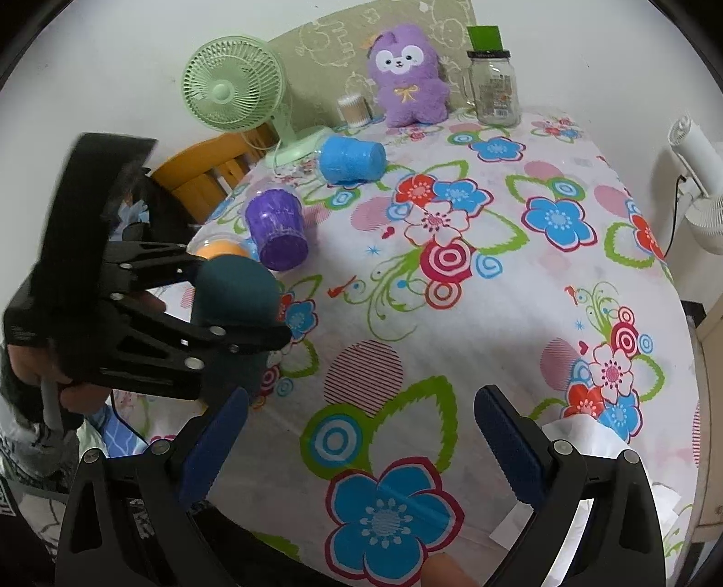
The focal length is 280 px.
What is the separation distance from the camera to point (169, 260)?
16.1cm

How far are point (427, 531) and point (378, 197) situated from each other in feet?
1.099

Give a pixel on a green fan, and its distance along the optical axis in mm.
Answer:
(235, 92), 370 mm

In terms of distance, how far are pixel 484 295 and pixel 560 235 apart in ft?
0.350

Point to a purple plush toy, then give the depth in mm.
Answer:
[409,73], 384 mm

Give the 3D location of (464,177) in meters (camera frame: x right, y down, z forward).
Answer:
(0.124, -0.141, 0.305)

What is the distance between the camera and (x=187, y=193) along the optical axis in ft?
2.845

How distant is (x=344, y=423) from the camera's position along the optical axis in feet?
0.580

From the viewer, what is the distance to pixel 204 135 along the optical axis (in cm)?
68.4

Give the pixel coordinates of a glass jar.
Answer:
[493, 87]

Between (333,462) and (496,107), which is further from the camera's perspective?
(496,107)

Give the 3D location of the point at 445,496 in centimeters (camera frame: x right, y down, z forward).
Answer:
(4.9, 11.7, 12.7)

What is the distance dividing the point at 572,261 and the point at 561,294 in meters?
0.040

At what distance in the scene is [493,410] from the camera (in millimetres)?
90

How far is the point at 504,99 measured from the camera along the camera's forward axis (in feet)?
1.079

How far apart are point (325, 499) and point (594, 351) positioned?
20.9 centimetres

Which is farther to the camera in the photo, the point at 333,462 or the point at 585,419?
the point at 333,462

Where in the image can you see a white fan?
(701, 187)

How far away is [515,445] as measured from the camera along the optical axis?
71 millimetres

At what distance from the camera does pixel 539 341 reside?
0.538ft

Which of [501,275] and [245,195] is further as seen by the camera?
[245,195]
